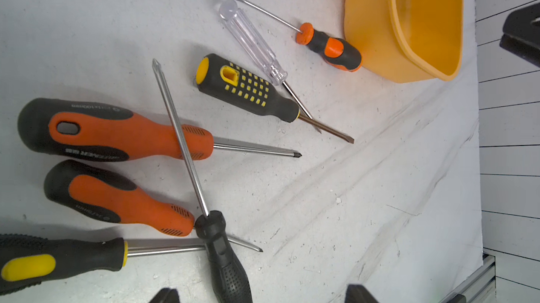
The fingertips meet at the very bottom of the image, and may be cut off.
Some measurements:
Along the approach axis only, how far from the fingertips to the yellow end cap seen at (201,73)?
(A) 5 cm
(B) 12 cm
(C) 2 cm
(D) 1 cm
Answer: (B)
How far is the orange-black screwdriver seen at (339,53) from the end of the gripper fingers?
(A) 23 cm
(B) 15 cm
Answer: (A)
how far forward must the claw go to be level with the yellow-dotted screwdriver seen at (224,80)
(A) 17 cm
(B) 5 cm
(C) 11 cm
(D) 8 cm
Answer: (C)
how far up or down should you move the gripper, in its own frame, to line up on the yellow-dotted screwdriver seen at (224,80)?
(A) 5 cm up
(B) 5 cm down
Answer: (A)
